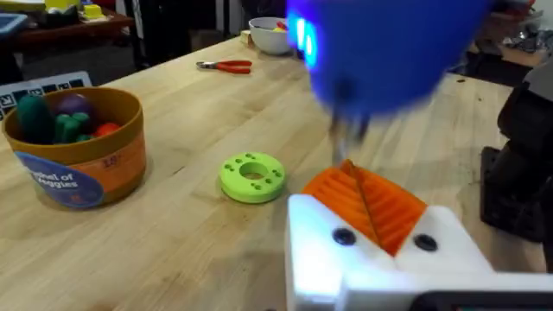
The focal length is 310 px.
- What gripper opening do I need for the green holed disc at (252, 175)? (in m)
- 0.084m
- The green holed disc at (252, 175) and the white bowl at (270, 40): which is further from the camera?
- The white bowl
- Of the dark screw at (342, 234) and the orange-brown bucket at (87, 172), which is a longer way from the camera?
- The orange-brown bucket
